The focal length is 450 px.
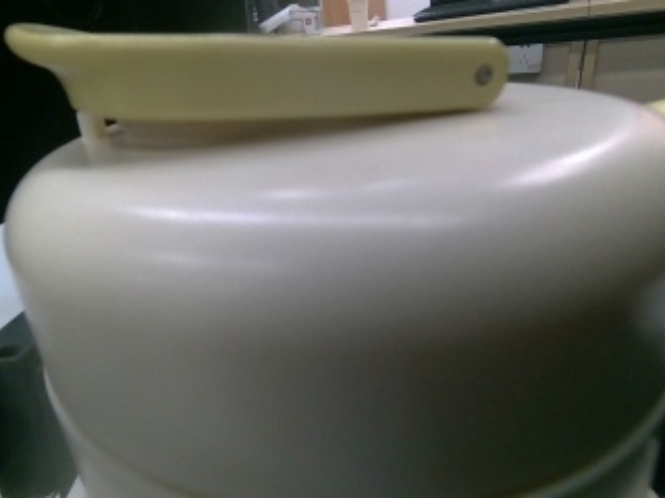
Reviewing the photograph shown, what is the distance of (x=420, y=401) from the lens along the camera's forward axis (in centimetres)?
4.9

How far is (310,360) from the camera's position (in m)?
0.046

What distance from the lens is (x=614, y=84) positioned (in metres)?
1.229

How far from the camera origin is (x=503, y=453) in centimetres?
5.4

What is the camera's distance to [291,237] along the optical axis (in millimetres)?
48

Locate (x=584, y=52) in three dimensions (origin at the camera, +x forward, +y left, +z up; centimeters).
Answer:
(122.5, -65.0, 50.9)

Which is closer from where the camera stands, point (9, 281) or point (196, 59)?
point (196, 59)

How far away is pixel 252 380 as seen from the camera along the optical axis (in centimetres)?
4.7

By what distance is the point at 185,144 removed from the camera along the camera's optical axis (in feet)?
0.206

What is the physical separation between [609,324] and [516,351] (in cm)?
1.2

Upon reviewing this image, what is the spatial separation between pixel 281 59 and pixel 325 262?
0.094 ft

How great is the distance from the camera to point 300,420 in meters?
0.049

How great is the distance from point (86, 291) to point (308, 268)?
1.03 inches

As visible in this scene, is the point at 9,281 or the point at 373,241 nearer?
the point at 373,241

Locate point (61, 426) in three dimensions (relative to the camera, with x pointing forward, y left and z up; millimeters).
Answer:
(64, 41, -27)

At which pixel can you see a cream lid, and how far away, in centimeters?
[352, 289], 4.6 centimeters
